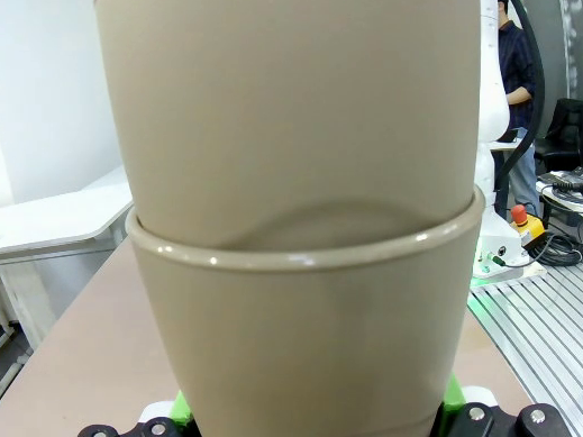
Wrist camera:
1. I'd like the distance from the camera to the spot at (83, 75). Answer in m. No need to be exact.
2.45 meters
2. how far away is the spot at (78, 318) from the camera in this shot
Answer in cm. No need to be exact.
57 centimeters
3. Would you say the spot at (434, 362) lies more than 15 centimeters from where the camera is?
no
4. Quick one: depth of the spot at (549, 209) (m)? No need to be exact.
1.00 meters
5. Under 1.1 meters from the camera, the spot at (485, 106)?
yes
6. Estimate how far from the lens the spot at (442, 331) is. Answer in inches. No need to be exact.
3 inches
